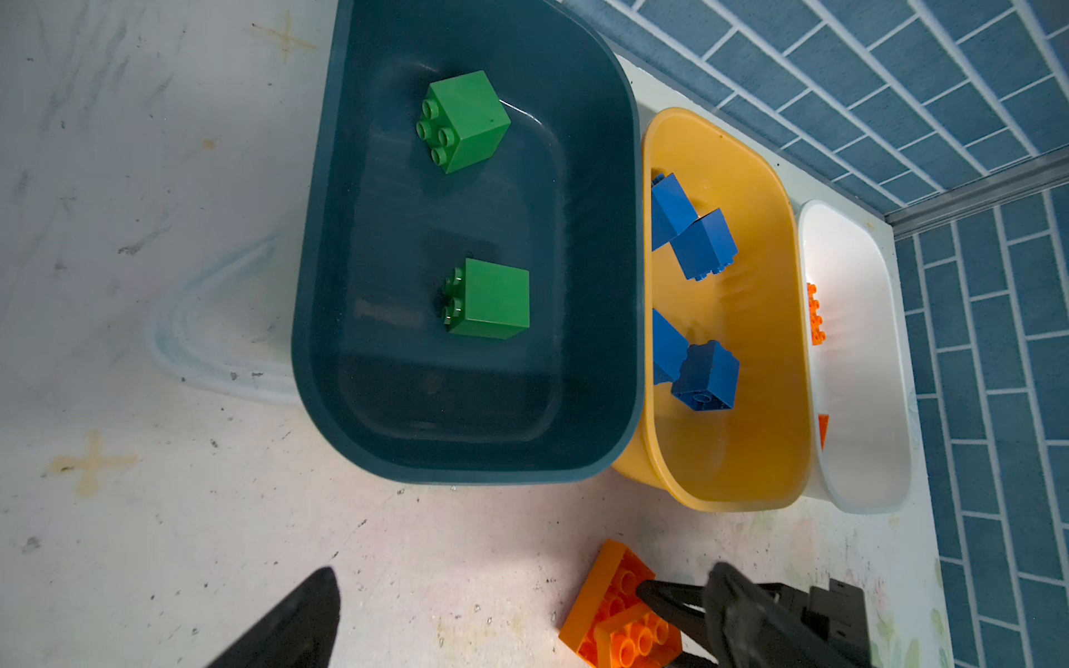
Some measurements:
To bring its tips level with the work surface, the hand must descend 12.5 centimetres.
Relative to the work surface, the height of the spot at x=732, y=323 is 1.7 centimetres.
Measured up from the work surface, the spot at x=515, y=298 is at 3.4 centimetres.
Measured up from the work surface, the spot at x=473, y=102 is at 3.3 centimetres.
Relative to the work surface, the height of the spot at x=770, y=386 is 4.5 centimetres.
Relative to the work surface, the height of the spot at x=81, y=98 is 0.0 centimetres.
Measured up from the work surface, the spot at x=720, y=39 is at 2.7 centimetres.
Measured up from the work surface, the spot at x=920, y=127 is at 8.0 centimetres.
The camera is 21.5 centimetres above the work surface.
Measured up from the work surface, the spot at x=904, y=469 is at 6.7 centimetres.
